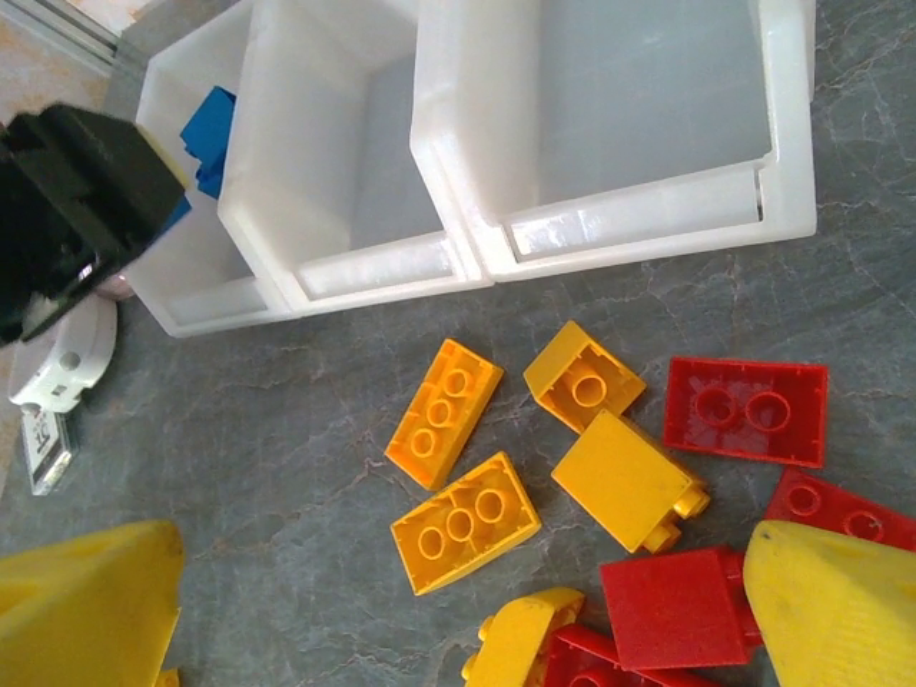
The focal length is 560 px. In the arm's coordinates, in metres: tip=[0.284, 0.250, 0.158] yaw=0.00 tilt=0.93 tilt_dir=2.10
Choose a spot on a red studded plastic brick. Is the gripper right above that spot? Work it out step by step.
Red studded plastic brick: at (742, 408)
Going straight down, the gripper lands at: (656, 533)
Gap right in the picture: about 0.030 m
Gap up in the picture: about 0.040 m
Picture right, in the arm's axes = (cos(yaw), sin(yaw)) = (cos(0.00), sin(0.00)) = (1.000, 0.000)
Picture up, in the arm's axes = (-sin(yaw), cos(yaw)) = (0.000, 1.000)
Move = gap right * picture right + gap up * picture up = 0.030 * (1.000, 0.000) + 0.040 * (0.000, 1.000) = (0.030, 0.040) m
Goal = tip + move = (0.284, 0.250) + (0.030, 0.040) = (0.314, 0.290) m
Length of the move = sqrt(0.030^2 + 0.040^2) = 0.050 m
Lined up (within 0.02 m)? 0.050 >= 0.02, so no
